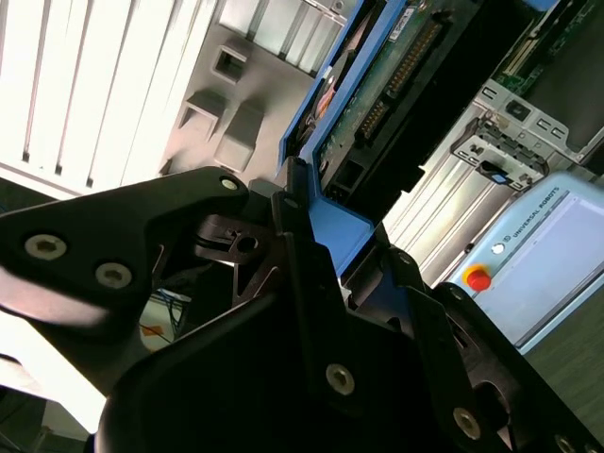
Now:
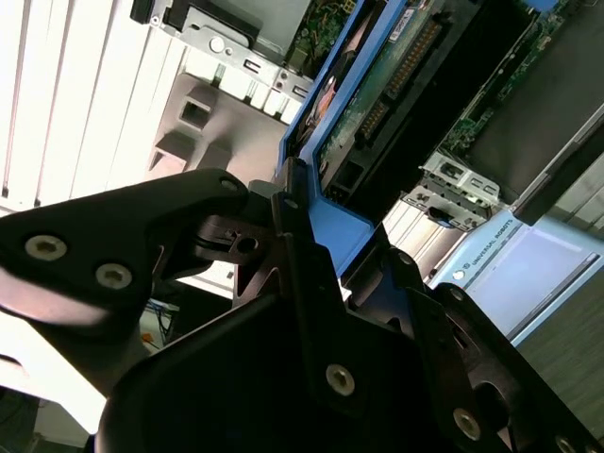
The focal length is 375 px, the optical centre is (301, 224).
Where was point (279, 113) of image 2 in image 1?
[315, 71]
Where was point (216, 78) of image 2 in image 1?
[250, 32]
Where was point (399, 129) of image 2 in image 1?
moved
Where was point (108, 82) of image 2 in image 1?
[137, 35]
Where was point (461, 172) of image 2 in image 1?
[529, 111]
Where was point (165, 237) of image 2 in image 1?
on the gripper
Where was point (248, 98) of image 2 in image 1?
[283, 54]
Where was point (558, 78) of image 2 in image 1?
out of view
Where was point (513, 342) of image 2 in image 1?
[550, 325]
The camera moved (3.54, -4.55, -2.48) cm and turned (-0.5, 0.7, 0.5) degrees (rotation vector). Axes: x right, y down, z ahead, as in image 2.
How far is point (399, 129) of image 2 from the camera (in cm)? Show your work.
In image 1: it moved, so can't triangulate
Depth: about 12.6 cm
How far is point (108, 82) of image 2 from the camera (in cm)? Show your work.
In image 1: (137, 35)
Lens distortion: small
With the camera's turn undone = (137, 35) rotated by (0.5, -0.7, -0.5) degrees = (129, 31)
Shift in y = 31 - 82 = -51 px
Pixels from centre = 31 - 224 = -193 px
Depth = (focal length * move down - pixels from centre * move ahead) / shift = (375 * (-4.55) - (-193) * (-2.48)) / (-51) = (-1706.25 - 478.64) / (-51) = -2184.89 / (-51) = 42.8 cm
